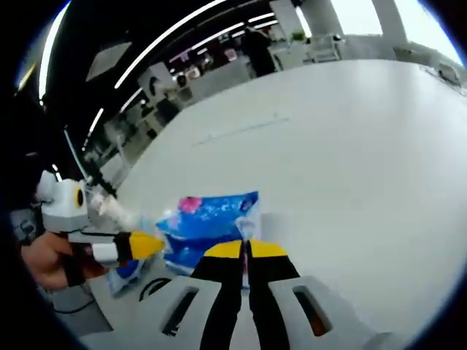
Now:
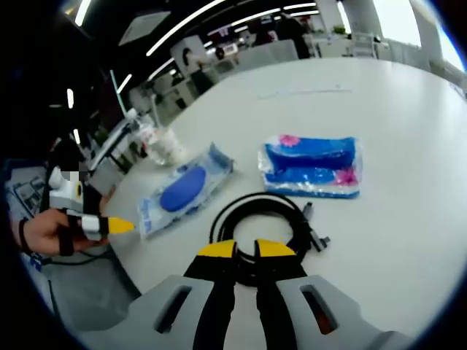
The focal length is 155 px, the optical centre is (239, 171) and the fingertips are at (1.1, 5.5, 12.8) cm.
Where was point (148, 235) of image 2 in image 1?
[112, 295]
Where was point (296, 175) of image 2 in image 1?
[189, 256]
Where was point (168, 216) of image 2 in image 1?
[121, 282]
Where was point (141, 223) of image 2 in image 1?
[107, 285]
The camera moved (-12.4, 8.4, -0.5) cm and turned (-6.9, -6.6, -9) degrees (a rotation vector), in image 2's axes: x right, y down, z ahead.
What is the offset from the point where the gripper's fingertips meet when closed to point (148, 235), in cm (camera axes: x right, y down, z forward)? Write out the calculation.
Match in image 1: (112, 295)
Lens distortion: too large to triangulate
Depth by eye ~ 21.6 cm
Right of the camera ~ -15.7 cm
Down from the camera ~ 11.0 cm
Offset = (right, down, depth) - fingertips = (-15.7, 11.0, 21.6) - (1.1, 5.5, 12.8) = (-16.8, 5.5, 8.8) cm
Between the fingers? no
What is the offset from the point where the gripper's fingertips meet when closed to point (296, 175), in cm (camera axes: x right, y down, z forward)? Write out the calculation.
Match in image 1: (189, 256)
Lens distortion: too large to triangulate
Depth by eye ~ 19.4 cm
Right of the camera ~ 7.4 cm
Down from the camera ~ 0.5 cm
Offset = (right, down, depth) - fingertips = (7.4, 0.5, 19.4) - (1.1, 5.5, 12.8) = (6.3, -5.0, 6.6) cm
Between the fingers? no
